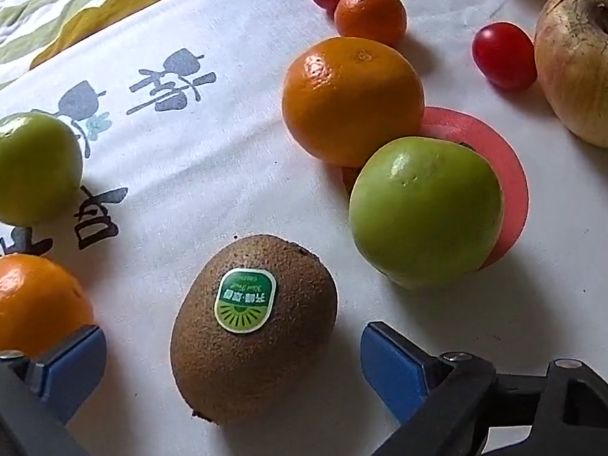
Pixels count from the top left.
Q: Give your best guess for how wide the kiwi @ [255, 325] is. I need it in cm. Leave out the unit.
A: 6.1
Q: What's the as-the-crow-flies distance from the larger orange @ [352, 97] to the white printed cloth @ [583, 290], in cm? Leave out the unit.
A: 11.4
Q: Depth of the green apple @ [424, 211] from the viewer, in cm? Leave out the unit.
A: 14.4
